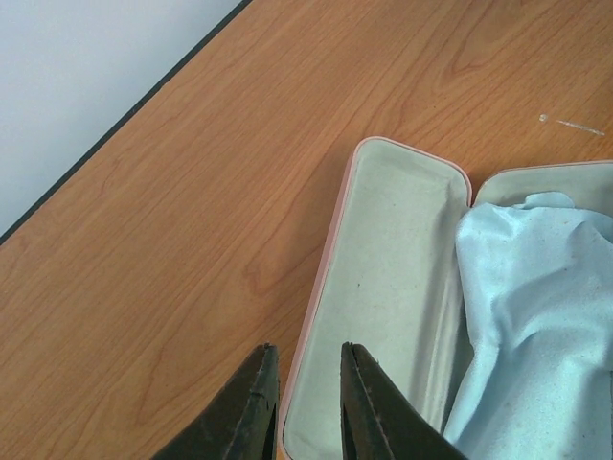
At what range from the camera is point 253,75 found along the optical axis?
298 millimetres

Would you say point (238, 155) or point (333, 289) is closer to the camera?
point (333, 289)

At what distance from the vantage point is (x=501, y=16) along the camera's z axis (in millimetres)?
249

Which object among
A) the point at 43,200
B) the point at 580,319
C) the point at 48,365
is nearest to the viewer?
the point at 580,319

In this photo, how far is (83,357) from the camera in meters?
0.255

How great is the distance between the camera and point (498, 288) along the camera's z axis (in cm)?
18.0

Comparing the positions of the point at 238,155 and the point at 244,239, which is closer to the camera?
the point at 244,239

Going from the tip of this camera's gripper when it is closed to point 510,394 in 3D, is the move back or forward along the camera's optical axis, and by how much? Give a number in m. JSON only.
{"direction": "forward", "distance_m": 0.060}

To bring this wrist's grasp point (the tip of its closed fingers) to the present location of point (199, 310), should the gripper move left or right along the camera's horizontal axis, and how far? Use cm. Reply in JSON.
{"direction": "left", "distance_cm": 6.8}

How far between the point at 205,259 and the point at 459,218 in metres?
0.161

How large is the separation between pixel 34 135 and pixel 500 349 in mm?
374

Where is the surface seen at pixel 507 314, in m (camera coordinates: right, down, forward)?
(0.095, 0.039, 0.173)

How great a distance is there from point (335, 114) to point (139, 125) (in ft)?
0.567

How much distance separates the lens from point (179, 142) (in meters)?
0.298

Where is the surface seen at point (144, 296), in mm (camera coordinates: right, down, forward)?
(-110, 45, 258)

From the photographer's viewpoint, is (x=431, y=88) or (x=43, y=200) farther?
(x=43, y=200)

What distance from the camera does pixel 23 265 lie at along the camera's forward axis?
0.303 m

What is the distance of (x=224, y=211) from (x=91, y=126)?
0.180 meters

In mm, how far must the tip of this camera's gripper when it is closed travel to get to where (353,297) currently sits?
97

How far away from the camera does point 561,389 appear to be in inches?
5.73

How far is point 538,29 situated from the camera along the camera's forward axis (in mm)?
237

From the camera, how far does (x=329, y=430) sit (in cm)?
17.3

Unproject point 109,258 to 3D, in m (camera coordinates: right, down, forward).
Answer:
(-0.145, 0.020, 0.279)

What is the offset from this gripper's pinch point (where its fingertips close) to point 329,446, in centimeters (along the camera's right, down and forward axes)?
(1.1, 6.4, 7.6)

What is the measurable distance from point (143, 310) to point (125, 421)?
0.069 metres

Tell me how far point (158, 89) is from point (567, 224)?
33.6 centimetres

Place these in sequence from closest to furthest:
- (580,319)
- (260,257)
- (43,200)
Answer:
(580,319), (260,257), (43,200)
